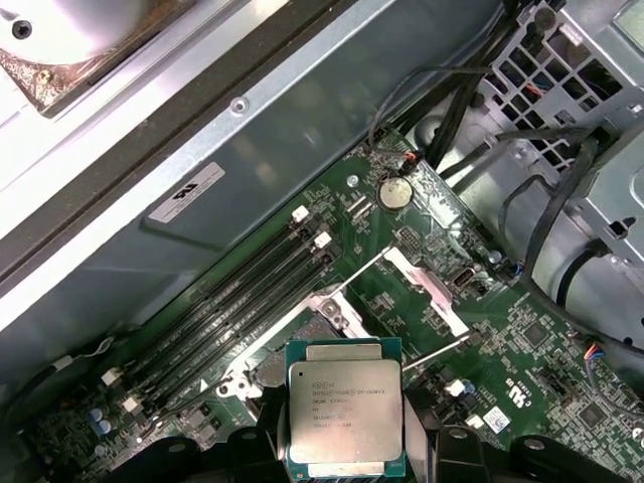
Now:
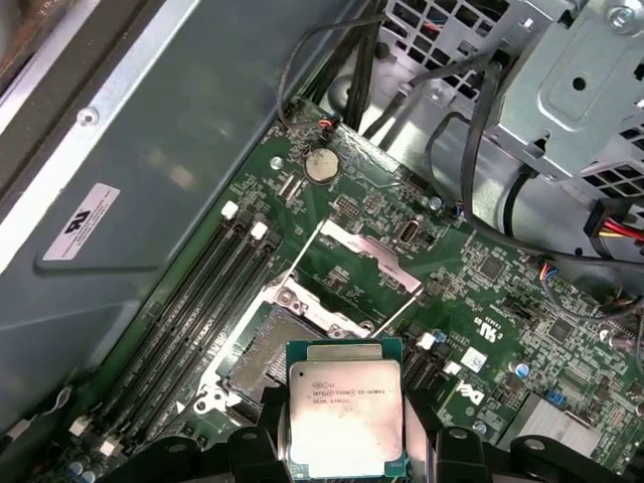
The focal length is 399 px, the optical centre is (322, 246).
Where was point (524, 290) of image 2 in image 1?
[564, 364]
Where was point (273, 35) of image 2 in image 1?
[390, 66]
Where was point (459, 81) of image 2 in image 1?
[547, 146]
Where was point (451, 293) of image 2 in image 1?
[489, 348]
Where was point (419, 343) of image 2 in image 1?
[447, 388]
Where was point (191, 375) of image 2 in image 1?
[222, 358]
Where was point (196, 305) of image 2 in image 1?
[244, 294]
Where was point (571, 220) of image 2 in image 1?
[627, 308]
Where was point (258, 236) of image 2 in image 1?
[320, 245]
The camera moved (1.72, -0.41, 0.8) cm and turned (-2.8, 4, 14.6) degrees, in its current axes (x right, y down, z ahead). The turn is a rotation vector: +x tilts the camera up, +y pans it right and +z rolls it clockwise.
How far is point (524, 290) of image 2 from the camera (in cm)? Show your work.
Same point in image 1: (564, 364)
Lens distortion: small
Without the rotation = (564, 364) rotated by (2.8, -4, -14.6) degrees = (544, 281)
Shift in x = 544 - 524 = 20 px
Pixels from centre = 544 - 322 = 222 px
Depth = (focal length * move right - pixels from centre * move ahead) / shift = (399 * 1.72 - 222 * 0.8) / 20 = (686.28 - 177.6) / 20 = 508.68 / 20 = 25.4 cm
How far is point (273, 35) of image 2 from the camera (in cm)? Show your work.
Same point in image 1: (390, 66)
Lens distortion: small
Without the rotation = (390, 66) rotated by (2.8, -4, -14.6) degrees = (312, 35)
Shift in x = 312 - 273 = 39 px
Pixels from centre = 312 - 322 = -10 px
Depth = (focal length * move right - pixels from centre * move ahead) / shift = (399 * 1.72 - (-10) * 0.8) / 39 = (686.28 - (-8)) / 39 = 694.28 / 39 = 17.8 cm
